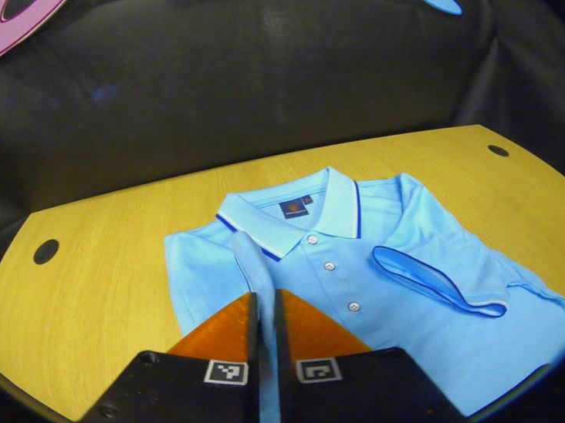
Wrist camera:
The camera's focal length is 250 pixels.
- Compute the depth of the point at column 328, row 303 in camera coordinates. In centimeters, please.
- I'd say 17.6 centimeters.
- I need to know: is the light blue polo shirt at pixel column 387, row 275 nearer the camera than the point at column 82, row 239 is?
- Yes.
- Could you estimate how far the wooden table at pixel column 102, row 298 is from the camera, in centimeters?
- Around 17.6 centimeters.
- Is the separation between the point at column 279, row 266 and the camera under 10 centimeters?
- No.
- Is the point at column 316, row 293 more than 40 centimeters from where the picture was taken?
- No.
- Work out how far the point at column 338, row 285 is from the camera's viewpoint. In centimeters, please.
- It's about 18.9 centimeters away.
